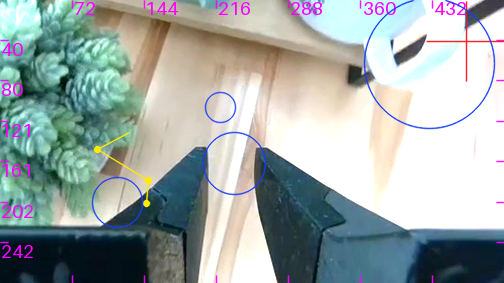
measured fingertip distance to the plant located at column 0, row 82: 10 centimetres.
